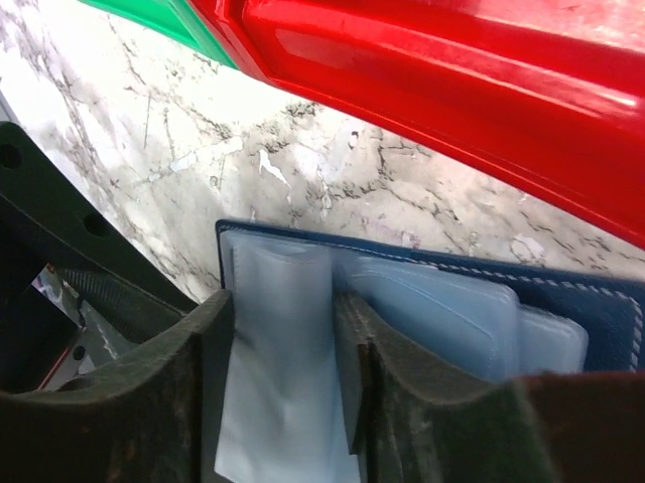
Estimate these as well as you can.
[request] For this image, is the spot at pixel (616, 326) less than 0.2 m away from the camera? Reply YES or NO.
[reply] YES
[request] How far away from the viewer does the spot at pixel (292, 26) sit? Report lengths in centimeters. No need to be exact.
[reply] 9 cm
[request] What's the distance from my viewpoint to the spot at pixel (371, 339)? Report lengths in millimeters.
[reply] 97 mm
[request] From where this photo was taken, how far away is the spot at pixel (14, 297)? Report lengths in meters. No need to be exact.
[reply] 0.15 m
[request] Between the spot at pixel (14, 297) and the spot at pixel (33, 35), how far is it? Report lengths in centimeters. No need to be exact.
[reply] 28 cm
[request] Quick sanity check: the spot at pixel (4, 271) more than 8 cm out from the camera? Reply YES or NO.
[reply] YES
